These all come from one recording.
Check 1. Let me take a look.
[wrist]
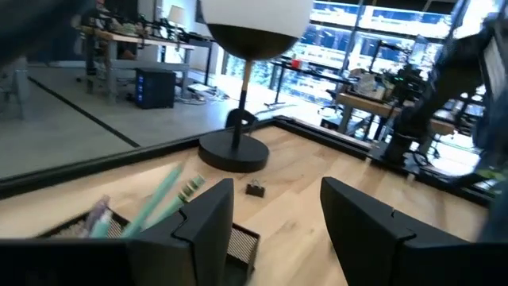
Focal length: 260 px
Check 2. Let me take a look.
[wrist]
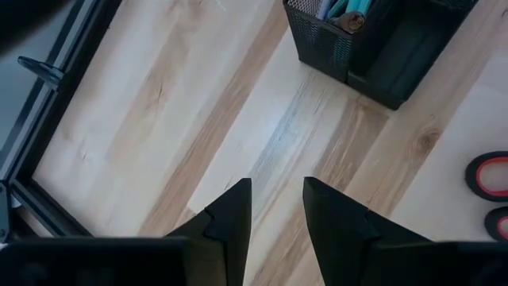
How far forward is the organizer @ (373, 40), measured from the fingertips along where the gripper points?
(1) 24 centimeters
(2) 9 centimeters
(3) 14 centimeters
(3)

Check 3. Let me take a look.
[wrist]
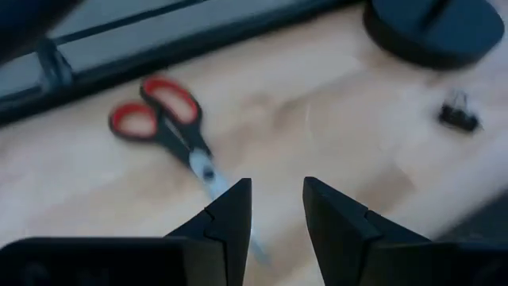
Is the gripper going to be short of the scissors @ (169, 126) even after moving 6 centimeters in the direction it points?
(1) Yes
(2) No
(1)

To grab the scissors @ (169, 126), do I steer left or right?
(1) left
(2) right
(1)

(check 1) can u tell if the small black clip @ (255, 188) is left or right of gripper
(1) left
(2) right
(1)

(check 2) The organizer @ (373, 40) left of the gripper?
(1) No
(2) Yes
(1)

